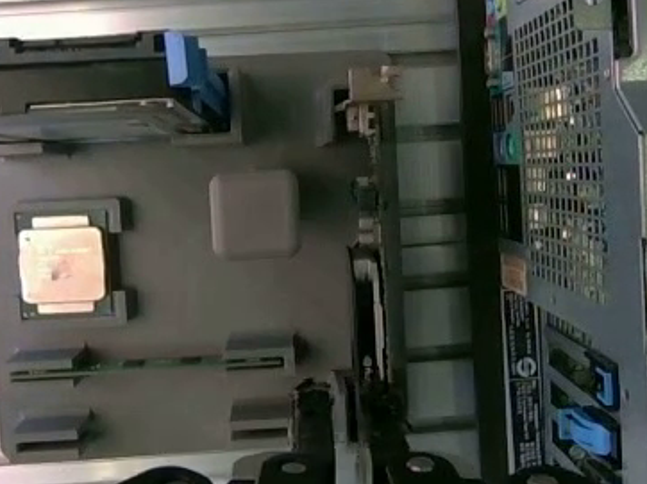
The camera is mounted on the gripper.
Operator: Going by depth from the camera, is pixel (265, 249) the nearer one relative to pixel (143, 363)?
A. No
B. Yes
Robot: B
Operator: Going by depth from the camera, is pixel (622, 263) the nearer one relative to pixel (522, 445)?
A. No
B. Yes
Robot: B
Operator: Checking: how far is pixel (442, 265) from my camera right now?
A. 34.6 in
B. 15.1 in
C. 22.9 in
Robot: B
